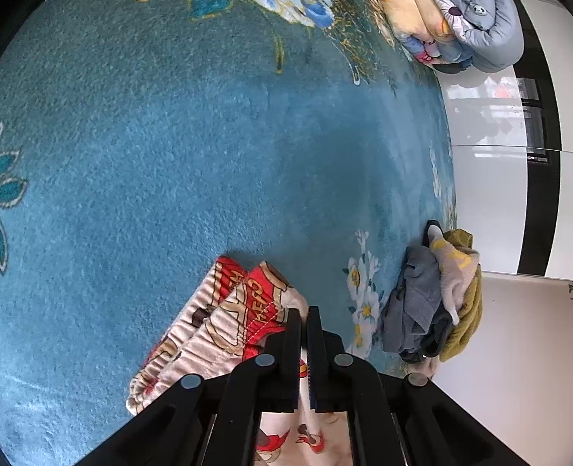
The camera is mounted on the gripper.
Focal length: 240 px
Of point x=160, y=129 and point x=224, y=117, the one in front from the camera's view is point x=160, y=129.
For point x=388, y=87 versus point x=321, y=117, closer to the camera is point x=321, y=117.
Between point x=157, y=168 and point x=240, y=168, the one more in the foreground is point x=157, y=168.
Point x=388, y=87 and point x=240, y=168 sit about 39.2 cm from each other.
